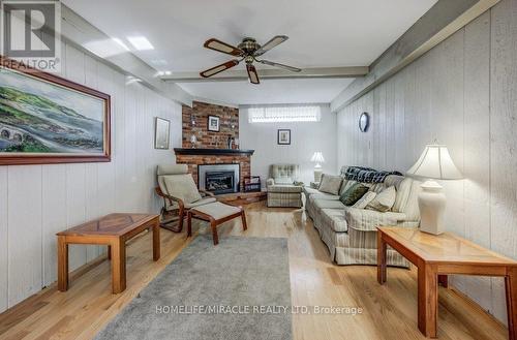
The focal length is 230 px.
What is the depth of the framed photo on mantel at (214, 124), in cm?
548.8
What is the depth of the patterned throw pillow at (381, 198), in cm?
235.5
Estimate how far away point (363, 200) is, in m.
2.53
